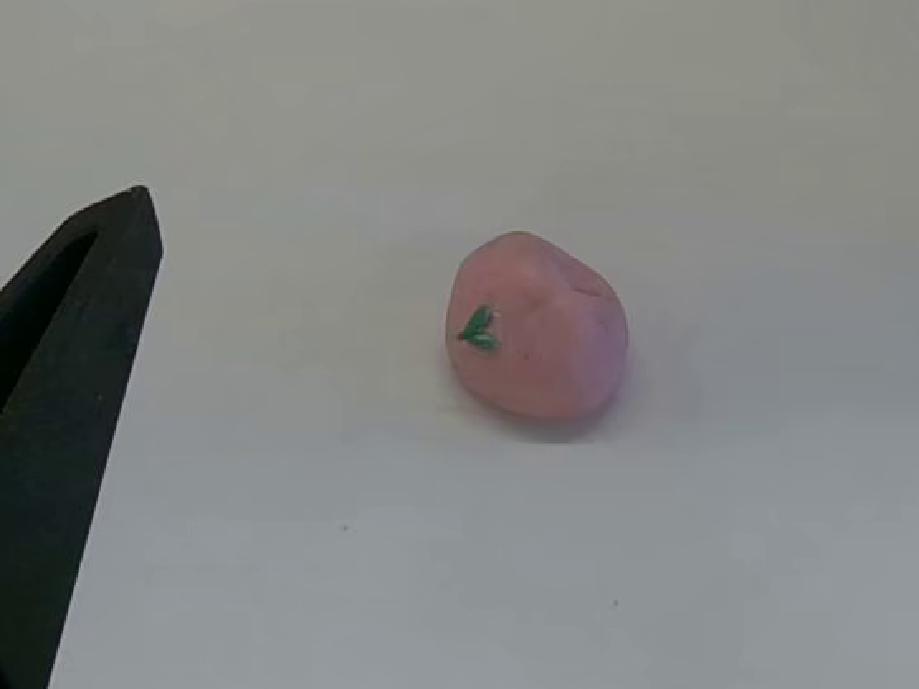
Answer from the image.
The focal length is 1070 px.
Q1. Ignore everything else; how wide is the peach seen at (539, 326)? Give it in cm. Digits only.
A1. 5.7

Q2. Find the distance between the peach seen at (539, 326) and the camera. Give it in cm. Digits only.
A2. 30.7

